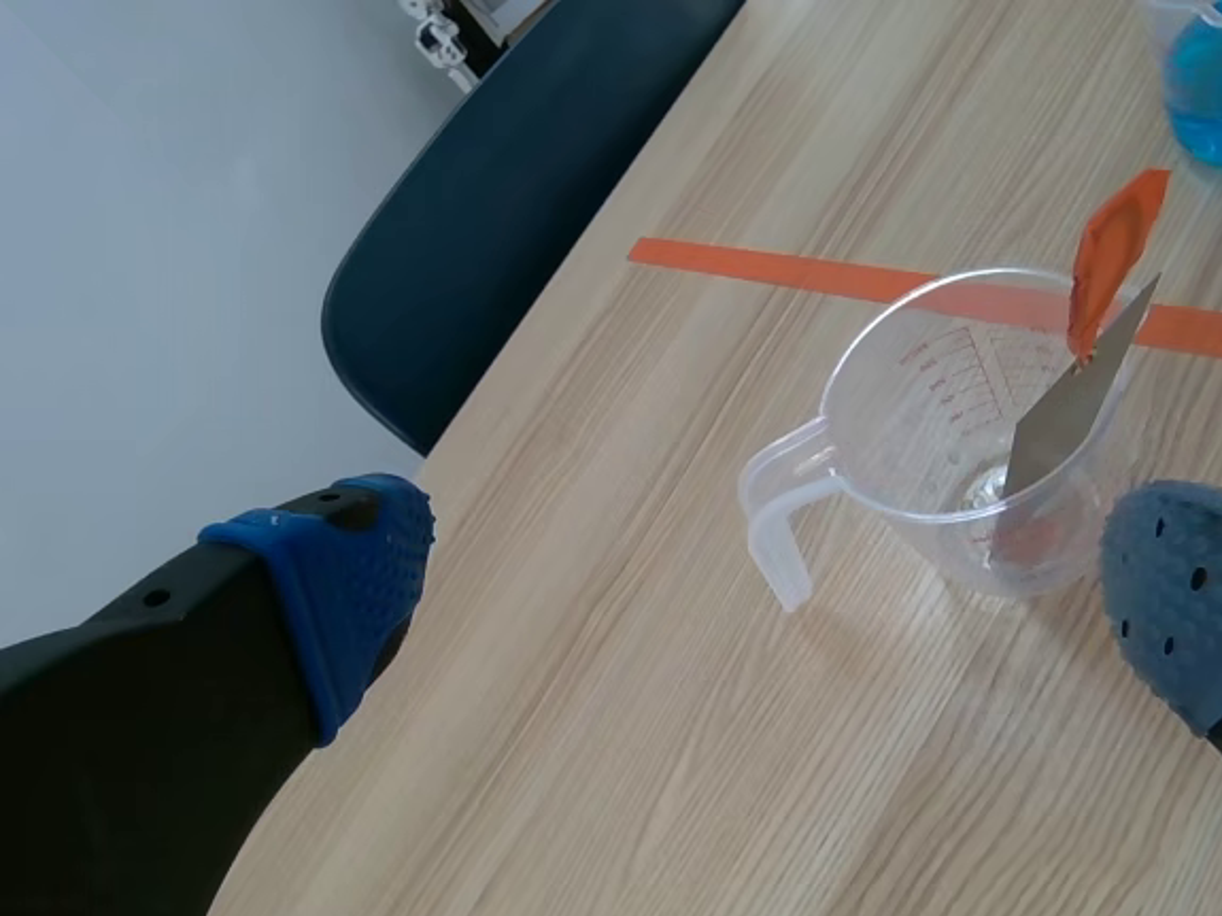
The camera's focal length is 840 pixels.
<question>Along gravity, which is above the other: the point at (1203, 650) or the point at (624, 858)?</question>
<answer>The point at (1203, 650)</answer>
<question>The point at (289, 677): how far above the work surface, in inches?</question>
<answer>9.7 inches</answer>
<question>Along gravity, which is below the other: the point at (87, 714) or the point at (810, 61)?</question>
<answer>The point at (810, 61)</answer>
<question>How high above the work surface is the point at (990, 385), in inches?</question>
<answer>1.6 inches</answer>
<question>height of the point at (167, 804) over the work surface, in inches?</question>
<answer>10.1 inches</answer>
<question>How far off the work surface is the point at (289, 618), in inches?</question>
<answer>9.8 inches</answer>
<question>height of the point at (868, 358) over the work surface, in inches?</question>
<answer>3.2 inches</answer>
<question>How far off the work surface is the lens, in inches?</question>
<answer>11.6 inches</answer>
